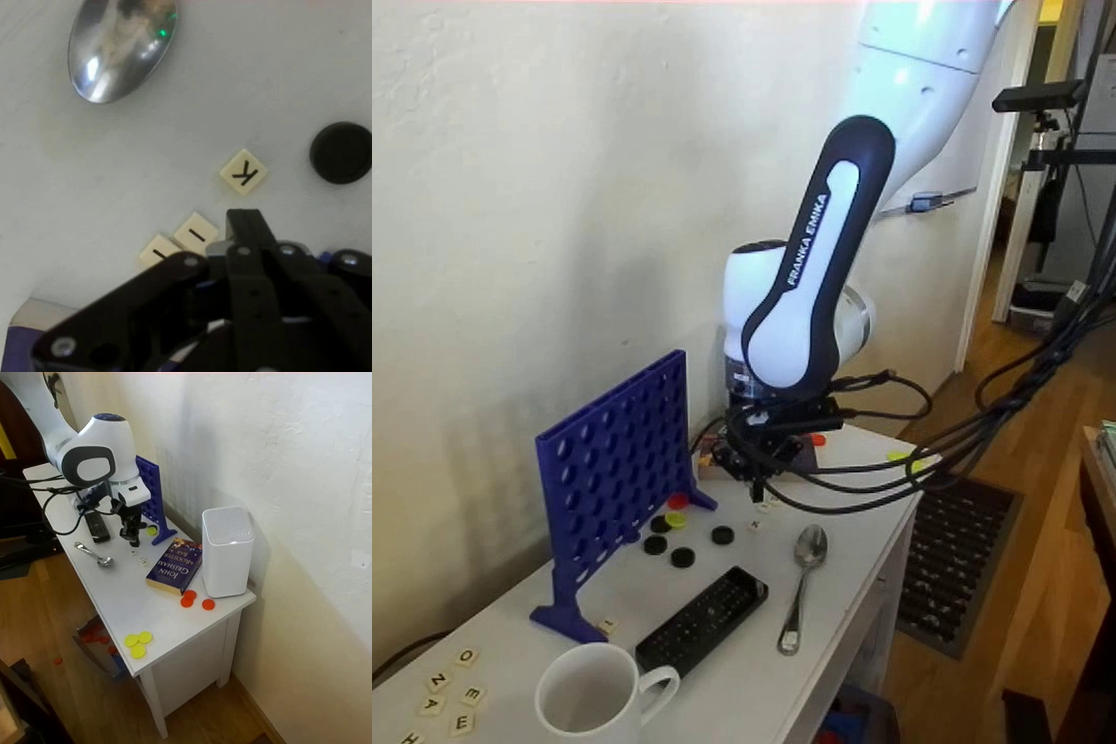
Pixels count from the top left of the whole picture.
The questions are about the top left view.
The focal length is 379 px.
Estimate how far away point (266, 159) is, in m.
0.196
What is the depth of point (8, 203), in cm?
20.6
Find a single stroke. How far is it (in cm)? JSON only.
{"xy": [196, 233], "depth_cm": 20.9}
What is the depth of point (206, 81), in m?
0.183
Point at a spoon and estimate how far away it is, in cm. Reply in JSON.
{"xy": [121, 52], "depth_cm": 15.8}
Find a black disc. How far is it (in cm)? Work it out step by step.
Pixel: (344, 153)
Edges: (319, 175), (367, 128)
Apparent span = sqrt((367 - 319)**2 + (175 - 128)**2) = 67 px
Real span ~ 3.2 cm
Depth = focal length * real span / apparent span = 379 * 3.2 / 67 = 18.1 cm
